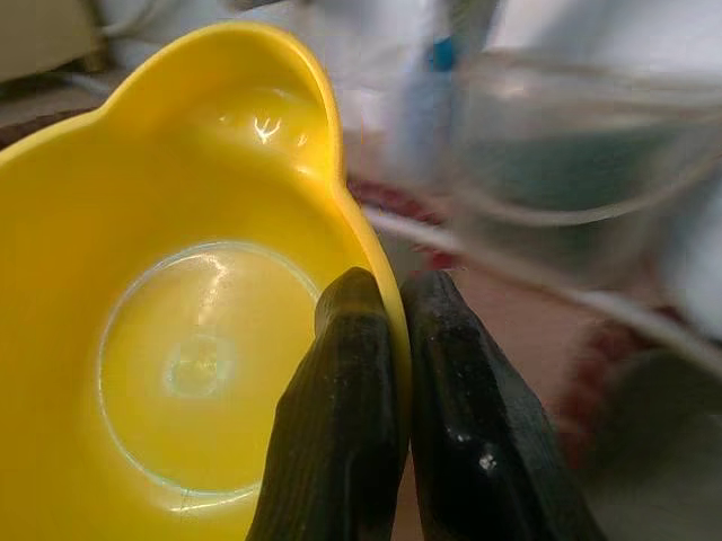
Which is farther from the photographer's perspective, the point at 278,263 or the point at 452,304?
the point at 278,263

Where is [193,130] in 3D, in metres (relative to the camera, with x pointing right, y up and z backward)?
(-0.048, 0.037, -0.127)

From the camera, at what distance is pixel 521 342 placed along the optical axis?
21.4 centimetres

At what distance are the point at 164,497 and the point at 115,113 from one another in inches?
4.12

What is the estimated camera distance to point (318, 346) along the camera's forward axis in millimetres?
68

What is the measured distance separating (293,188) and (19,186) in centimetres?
6.9

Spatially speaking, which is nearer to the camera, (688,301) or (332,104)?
(332,104)

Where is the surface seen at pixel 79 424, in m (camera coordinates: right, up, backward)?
(-0.082, -0.047, -0.130)

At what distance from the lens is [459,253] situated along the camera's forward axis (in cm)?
25.0

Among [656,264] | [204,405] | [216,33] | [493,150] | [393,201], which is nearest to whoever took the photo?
[216,33]

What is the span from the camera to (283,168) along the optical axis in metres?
0.13

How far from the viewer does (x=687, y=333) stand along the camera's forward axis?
0.21 m

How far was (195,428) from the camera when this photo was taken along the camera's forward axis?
0.13m

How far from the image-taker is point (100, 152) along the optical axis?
0.395 ft

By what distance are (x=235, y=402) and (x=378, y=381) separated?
0.08 metres

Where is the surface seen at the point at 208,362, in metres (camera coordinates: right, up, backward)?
(-0.046, -0.029, -0.134)

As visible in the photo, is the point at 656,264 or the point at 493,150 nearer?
the point at 493,150

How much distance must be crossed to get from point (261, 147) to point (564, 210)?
0.451ft

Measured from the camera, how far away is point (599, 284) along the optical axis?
0.22 metres

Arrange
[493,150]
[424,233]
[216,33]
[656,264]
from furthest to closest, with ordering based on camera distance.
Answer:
1. [424,233]
2. [656,264]
3. [493,150]
4. [216,33]

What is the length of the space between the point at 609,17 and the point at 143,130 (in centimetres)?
25.4

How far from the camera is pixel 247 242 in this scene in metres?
0.14

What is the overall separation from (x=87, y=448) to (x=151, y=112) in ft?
0.32
